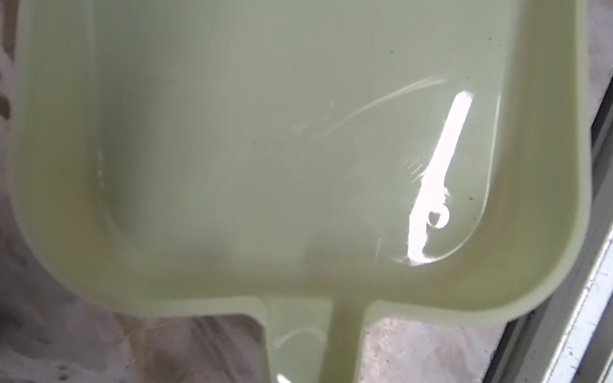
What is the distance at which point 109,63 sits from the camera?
111mm

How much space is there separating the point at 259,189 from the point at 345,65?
3.8 centimetres

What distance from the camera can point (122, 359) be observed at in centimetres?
13.2

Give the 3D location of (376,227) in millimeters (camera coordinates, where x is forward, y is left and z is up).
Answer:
(116, -19, -9)

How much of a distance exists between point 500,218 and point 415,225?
0.073 ft

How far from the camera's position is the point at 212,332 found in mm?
131

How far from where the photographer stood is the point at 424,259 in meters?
0.12

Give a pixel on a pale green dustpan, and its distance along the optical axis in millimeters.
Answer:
[283,85], 114 millimeters

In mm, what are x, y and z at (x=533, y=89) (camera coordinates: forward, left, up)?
(114, -60, 25)

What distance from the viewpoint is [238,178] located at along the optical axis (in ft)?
0.37

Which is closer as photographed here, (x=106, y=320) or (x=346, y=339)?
(x=346, y=339)

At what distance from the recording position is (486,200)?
0.12m

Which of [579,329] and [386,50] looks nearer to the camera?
[386,50]

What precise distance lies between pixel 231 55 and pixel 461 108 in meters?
0.06

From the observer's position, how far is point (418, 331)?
0.13 meters

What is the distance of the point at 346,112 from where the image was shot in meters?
0.12

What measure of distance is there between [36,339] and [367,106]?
11.7 centimetres

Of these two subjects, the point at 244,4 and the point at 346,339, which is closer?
the point at 346,339
